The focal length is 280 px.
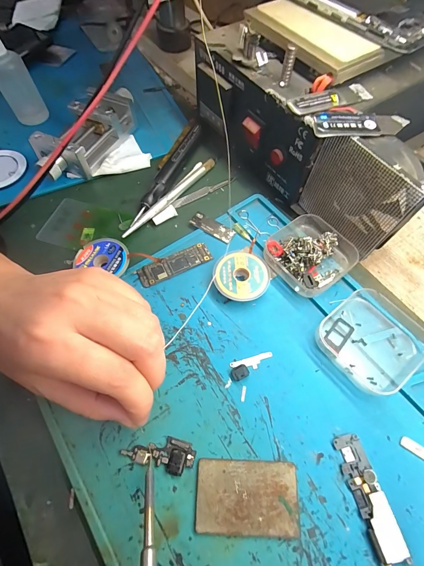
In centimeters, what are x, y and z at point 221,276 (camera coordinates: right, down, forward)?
(0.8, -0.5, 22.8)

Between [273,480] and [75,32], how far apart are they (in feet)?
1.96

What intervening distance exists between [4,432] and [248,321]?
0.18 metres

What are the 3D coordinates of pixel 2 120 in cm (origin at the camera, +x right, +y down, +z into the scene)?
(-24.9, -19.2, 33.6)

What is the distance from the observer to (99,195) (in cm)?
28.8

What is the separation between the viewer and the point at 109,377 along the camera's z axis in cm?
14.6

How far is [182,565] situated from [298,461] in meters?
0.09

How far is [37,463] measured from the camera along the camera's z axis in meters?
0.18

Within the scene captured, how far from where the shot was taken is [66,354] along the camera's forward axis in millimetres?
140

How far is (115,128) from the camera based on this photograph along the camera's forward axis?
30.1 cm

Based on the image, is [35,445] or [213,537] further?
[35,445]

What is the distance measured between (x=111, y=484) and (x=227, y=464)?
0.239 ft

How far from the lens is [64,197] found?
28.6 centimetres

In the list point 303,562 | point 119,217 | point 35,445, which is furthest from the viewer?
point 119,217

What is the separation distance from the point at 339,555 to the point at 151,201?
0.29m

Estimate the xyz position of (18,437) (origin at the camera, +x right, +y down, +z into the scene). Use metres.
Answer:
(-0.128, 0.102, 0.188)

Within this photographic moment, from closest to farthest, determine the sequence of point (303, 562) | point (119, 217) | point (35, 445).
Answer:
point (303, 562) → point (35, 445) → point (119, 217)

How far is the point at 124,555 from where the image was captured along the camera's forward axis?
0.16 meters

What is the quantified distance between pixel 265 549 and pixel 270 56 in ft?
1.15

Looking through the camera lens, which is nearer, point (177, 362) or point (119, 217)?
point (177, 362)

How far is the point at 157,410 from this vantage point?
195 mm

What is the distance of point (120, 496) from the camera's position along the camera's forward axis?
0.17 meters

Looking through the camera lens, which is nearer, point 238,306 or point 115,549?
point 115,549
